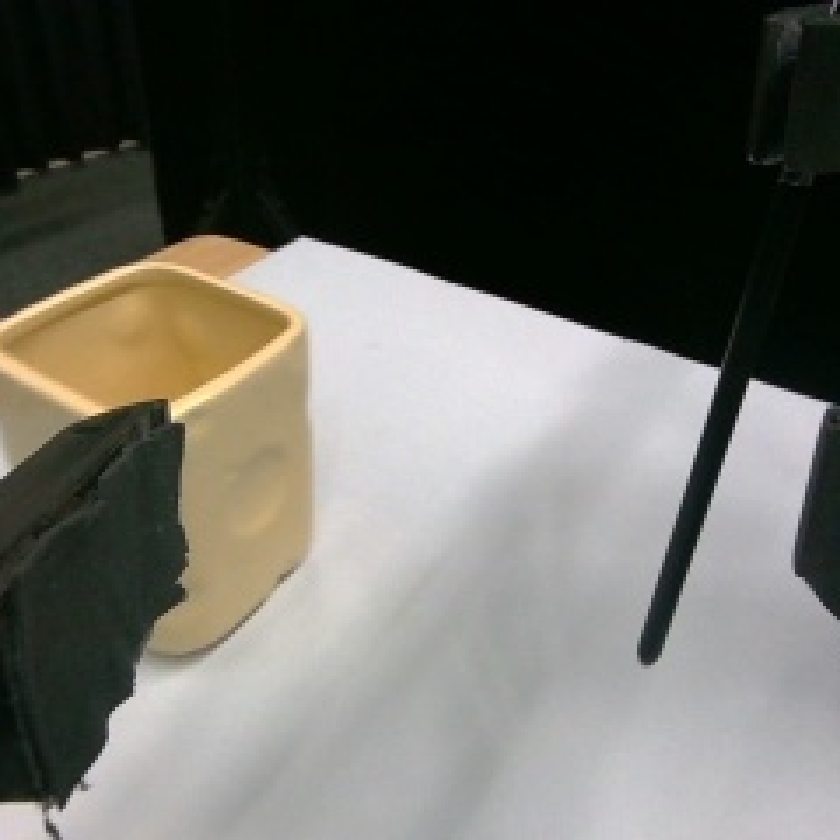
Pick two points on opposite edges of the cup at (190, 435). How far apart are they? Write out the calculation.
Physical size ≈ 12.7 cm
Edge pixels: (78, 283), (288, 567)
Size in pixels = √((288 - 78)² + (567 - 283)²) = 353 px
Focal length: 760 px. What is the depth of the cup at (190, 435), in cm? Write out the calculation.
Distance = focal length · physical size / size in pixels = 760 · 12.7 / 353 = 27.3 cm
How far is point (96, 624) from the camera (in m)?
0.075
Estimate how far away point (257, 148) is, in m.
1.392
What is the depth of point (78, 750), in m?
0.071
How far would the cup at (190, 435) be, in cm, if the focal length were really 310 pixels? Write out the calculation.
Distance = focal length · physical size / size in pixels = 310 · 12.7 / 353 = 11.2 cm
